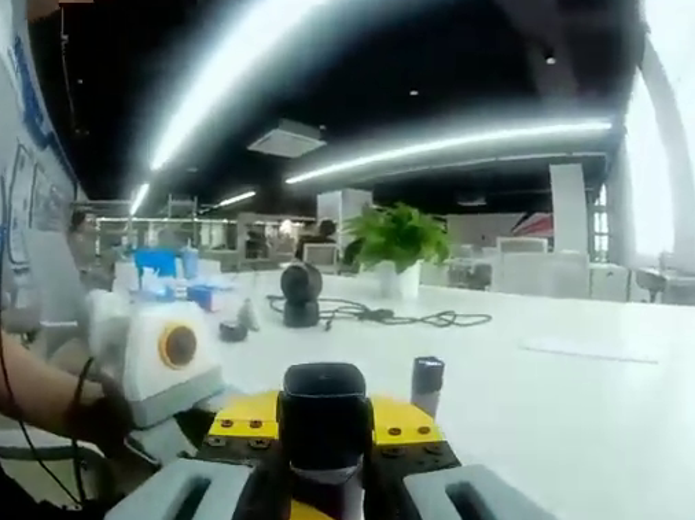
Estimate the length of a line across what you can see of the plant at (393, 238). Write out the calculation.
Real size: about 26.3 cm
Opposite edges: (361, 247), (441, 225)
Apparent size = sqrt((441 - 361)^2 + (247 - 225)^2) = 83 px
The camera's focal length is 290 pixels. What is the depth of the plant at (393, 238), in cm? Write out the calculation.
Distance from the camera = focal length * real size / apparent size = 290 * 26.3 / 83 = 91.9 cm
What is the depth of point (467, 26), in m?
1.54
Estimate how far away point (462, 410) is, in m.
0.27
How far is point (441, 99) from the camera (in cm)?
269.9
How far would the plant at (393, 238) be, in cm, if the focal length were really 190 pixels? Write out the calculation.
Distance from the camera = focal length * real size / apparent size = 190 * 26.3 / 83 = 60.2 cm
